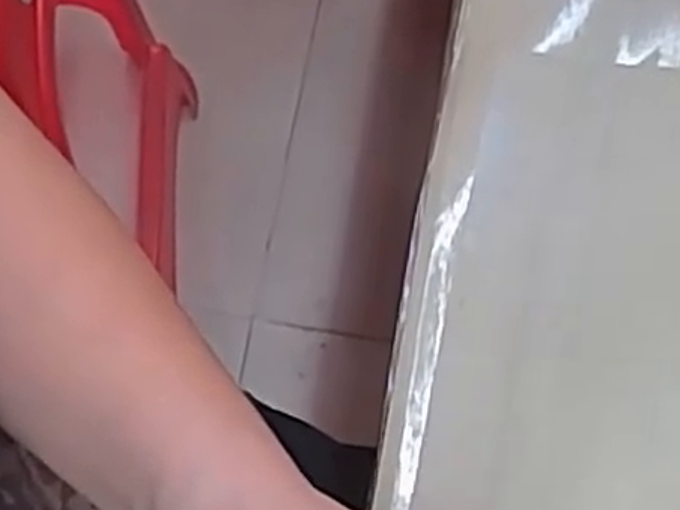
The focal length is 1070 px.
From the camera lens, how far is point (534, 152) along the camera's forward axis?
1.110ft

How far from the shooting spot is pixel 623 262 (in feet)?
1.050

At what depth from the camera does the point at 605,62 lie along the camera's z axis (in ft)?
1.151

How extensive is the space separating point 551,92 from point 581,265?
0.060 m

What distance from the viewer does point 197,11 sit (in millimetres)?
1303

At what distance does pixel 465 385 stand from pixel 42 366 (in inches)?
4.78

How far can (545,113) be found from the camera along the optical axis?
0.345 m

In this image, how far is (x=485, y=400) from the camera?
312mm

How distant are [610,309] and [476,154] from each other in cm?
6.5

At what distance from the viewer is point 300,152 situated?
1.332 m

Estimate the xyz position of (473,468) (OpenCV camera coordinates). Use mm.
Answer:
(39, 62, 303)

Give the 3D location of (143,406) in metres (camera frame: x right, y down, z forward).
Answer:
(-0.053, 0.041, 0.285)

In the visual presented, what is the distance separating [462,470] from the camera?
30.4 centimetres

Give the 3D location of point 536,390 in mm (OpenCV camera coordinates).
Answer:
(58, 40, 311)

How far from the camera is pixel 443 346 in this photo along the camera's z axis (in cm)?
32.3
